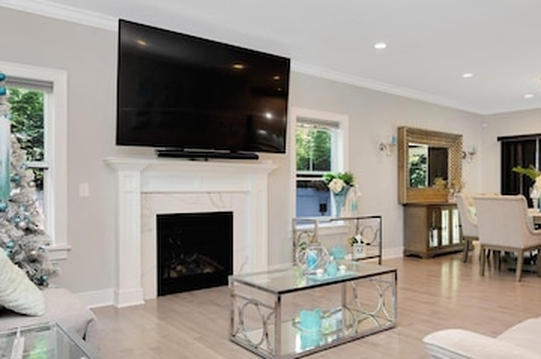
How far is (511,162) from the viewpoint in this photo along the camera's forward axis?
818 centimetres

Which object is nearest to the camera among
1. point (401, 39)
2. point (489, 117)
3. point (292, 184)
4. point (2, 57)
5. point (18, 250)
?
point (18, 250)

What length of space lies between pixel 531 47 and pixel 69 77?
15.7ft

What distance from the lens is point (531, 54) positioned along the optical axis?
506 centimetres

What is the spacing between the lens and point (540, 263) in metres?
5.13

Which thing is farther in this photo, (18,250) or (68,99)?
(68,99)

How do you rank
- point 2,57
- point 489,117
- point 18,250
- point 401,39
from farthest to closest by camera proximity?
point 489,117 → point 401,39 → point 2,57 → point 18,250

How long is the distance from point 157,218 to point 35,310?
2.19 m

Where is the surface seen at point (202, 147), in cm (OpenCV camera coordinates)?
(-69, -31, 451)

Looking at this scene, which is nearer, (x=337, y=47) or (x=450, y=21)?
(x=450, y=21)

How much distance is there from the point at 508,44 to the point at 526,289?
266 centimetres

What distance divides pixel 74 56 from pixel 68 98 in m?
0.39

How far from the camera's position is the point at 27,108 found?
3.94 m

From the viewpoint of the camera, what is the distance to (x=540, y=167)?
782cm

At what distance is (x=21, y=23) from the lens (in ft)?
12.5

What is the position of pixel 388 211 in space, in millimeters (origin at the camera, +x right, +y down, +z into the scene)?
(1841, 499, 6666)

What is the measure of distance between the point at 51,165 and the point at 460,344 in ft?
11.9

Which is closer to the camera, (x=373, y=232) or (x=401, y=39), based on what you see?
(x=401, y=39)

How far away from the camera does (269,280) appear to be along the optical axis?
124 inches

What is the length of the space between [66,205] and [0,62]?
1.26 m

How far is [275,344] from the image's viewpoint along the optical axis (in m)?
2.63

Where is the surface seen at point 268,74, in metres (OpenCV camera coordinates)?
(-0.01, -1.14, 4.83)

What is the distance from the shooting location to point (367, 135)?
21.0ft
